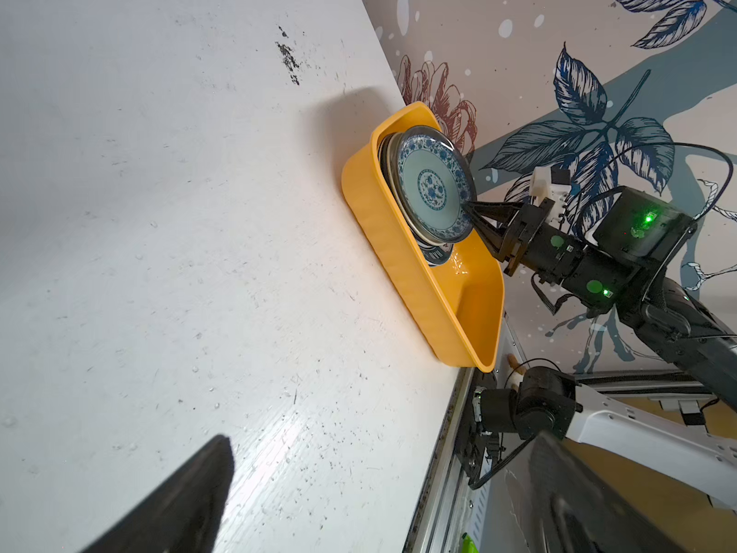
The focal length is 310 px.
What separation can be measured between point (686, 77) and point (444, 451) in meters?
0.622

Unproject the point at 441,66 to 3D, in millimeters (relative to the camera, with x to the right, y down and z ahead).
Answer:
(144, -383, 592)

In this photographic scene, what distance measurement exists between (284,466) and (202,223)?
193mm

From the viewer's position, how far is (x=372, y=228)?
0.382 meters

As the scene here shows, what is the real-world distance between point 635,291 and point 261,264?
0.387 m

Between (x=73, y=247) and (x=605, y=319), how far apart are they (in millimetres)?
851

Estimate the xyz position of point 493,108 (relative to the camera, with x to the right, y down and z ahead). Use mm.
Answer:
(241, -302, 579)

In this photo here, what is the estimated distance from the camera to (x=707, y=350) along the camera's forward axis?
0.992 ft

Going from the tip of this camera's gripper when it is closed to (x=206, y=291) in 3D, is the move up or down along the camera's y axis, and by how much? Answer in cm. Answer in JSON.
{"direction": "up", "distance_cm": 3.9}

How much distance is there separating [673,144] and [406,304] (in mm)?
497

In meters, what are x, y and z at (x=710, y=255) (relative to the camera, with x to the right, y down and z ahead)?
(0.594, -0.033, 0.512)

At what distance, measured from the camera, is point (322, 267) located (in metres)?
0.336

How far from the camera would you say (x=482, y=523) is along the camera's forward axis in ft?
1.510

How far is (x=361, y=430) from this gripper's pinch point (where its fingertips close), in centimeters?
25.5

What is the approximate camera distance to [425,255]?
40.9 cm

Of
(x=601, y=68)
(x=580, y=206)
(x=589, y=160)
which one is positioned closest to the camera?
(x=601, y=68)

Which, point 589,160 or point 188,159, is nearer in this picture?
point 188,159

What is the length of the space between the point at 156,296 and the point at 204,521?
0.172 meters

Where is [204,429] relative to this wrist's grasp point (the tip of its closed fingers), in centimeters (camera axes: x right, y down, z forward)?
(-11.6, 4.9, 12.6)

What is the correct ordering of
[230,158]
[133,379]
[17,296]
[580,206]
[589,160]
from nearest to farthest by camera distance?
[17,296]
[133,379]
[230,158]
[589,160]
[580,206]

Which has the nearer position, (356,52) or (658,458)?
(658,458)

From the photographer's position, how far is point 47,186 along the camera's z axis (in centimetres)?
18.7

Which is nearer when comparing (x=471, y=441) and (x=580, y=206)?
(x=471, y=441)

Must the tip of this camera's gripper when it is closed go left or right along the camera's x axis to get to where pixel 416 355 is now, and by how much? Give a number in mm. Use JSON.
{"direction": "right", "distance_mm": 64}

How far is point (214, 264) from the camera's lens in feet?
0.822

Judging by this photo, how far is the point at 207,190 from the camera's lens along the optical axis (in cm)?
25.9

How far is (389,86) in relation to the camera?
1.839ft
